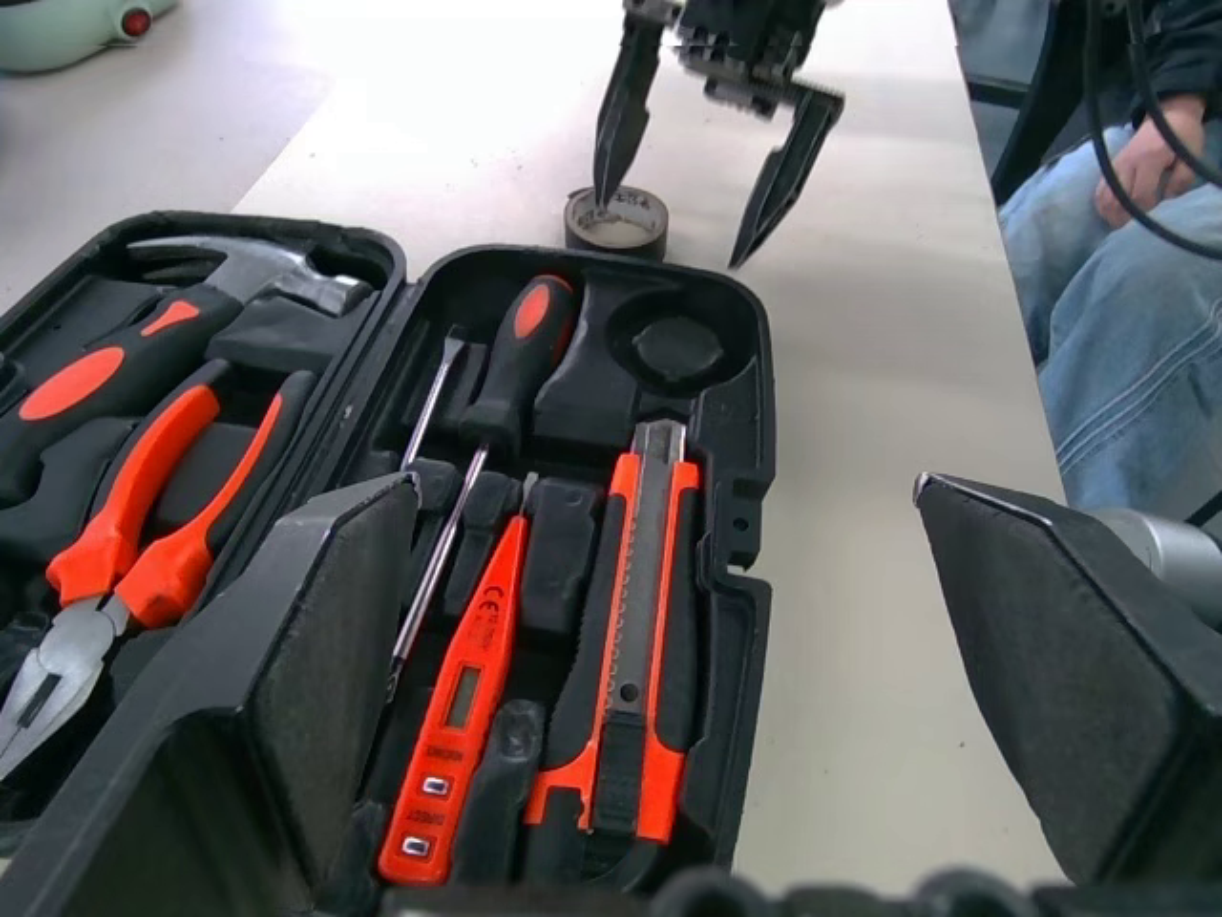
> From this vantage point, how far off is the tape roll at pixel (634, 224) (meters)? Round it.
0.35 m from the camera.
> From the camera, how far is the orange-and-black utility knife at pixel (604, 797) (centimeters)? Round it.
19 cm or so.
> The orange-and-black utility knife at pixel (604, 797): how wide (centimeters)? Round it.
Just about 3 cm.
